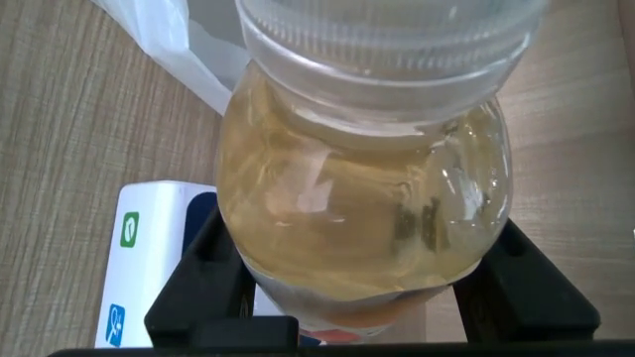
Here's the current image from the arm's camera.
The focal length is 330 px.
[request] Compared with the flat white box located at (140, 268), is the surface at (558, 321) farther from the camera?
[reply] Nope
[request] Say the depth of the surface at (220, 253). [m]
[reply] Approximately 0.083 m
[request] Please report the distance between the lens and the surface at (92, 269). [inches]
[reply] Approximately 6.8 in
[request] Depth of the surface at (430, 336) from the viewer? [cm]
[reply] Approximately 41.9 cm
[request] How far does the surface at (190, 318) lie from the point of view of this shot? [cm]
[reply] Approximately 6.7 cm
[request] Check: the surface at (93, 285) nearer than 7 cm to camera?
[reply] Nope
